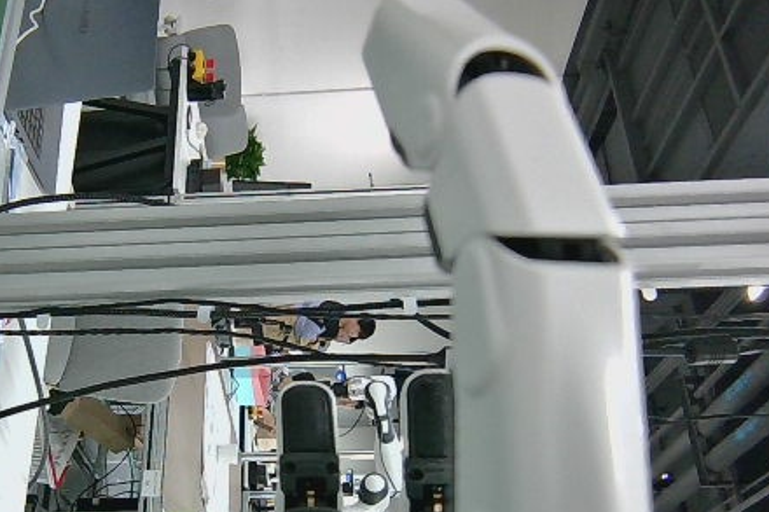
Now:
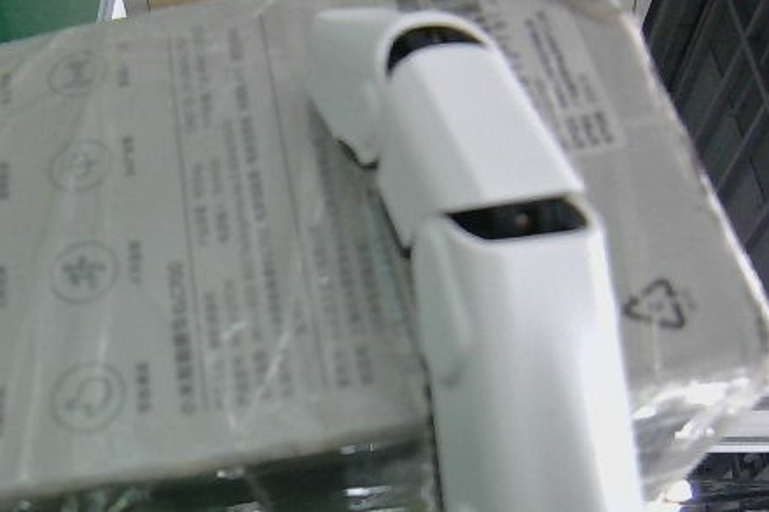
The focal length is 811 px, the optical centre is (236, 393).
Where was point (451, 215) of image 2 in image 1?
moved
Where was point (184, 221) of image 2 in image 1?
out of view
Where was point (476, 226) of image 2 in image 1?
moved
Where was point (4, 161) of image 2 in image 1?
out of view
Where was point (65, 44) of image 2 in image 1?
out of view
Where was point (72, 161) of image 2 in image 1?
out of view
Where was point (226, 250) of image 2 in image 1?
out of view
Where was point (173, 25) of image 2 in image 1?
out of view
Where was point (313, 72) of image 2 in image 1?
out of view
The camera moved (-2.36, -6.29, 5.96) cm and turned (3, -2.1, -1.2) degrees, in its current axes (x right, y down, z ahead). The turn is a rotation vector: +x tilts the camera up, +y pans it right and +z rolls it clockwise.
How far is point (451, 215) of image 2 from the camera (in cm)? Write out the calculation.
In image 1: it moved, so can't triangulate
Depth by eye ≈ 8.3 cm
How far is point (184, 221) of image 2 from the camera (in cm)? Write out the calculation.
In image 1: out of view, so can't triangulate
Depth by eye ≈ 10.5 cm
